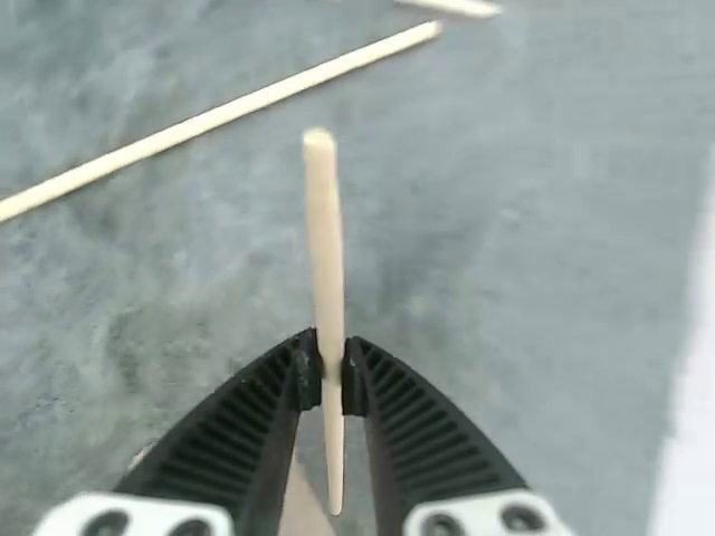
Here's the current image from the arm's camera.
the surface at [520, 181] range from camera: 25.3 cm
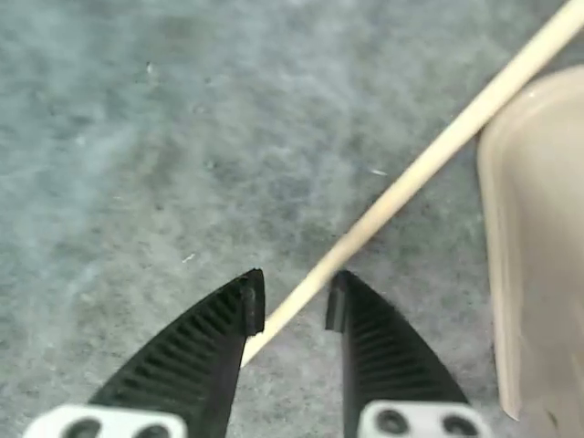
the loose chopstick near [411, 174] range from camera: 11.2 cm
